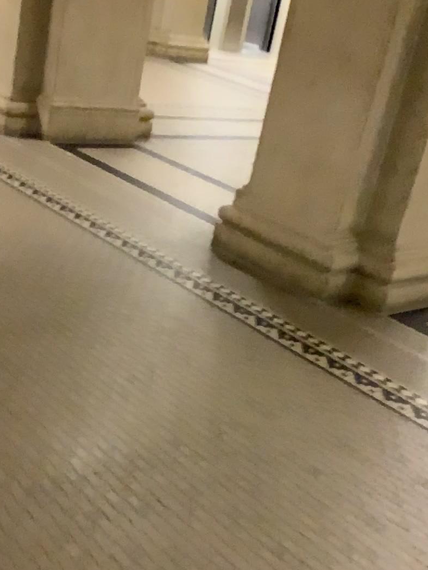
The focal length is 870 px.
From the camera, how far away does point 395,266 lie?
383cm

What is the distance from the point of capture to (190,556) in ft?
6.37

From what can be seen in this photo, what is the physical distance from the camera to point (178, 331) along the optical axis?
123 inches

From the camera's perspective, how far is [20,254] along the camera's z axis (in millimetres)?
3532

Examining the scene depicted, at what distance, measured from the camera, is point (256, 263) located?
3936mm

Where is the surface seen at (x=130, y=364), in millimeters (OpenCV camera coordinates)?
(-272, 258, 2789)

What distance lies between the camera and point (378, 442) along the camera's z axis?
2.66m

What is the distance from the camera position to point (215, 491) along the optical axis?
2220mm

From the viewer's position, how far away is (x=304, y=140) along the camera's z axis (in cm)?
380

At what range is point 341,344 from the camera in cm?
333

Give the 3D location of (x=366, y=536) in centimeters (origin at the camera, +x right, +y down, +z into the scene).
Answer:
(38, 63, 216)

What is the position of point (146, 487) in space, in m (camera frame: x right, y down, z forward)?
(-0.17, 0.51, 2.17)

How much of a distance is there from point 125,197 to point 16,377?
2.27m
